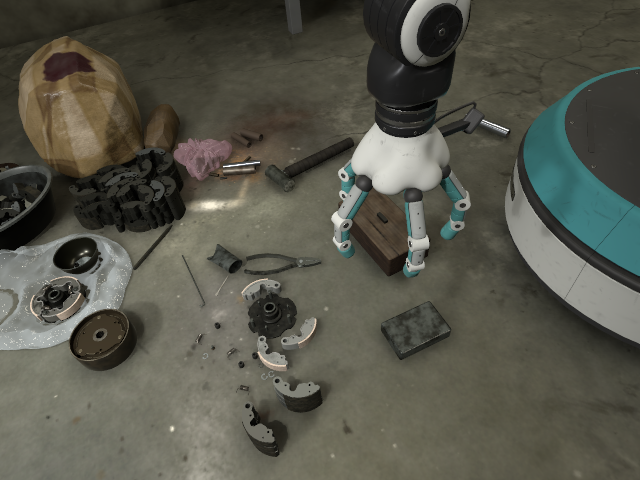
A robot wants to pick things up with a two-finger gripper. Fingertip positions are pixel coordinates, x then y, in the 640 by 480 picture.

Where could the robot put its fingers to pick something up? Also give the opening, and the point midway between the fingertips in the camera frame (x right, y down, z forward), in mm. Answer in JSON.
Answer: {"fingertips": [[259, 368], [279, 349]], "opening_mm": 50, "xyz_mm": [-92, 218, 813]}

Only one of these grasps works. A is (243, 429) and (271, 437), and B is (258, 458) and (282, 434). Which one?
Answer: B

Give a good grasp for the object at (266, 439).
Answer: [[244, 443], [269, 423]]

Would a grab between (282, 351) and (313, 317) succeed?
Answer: Yes

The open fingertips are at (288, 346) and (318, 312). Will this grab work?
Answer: No

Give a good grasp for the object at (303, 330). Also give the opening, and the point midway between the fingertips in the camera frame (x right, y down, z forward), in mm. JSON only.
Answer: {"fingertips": [[295, 330], [311, 347]], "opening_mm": 48, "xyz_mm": [-32, 186, 835]}

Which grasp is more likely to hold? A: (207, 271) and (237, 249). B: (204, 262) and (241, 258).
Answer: A

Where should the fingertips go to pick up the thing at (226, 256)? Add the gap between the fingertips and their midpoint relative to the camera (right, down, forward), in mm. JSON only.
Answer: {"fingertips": [[212, 268], [232, 251]], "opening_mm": 60, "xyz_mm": [-215, 44, 977]}

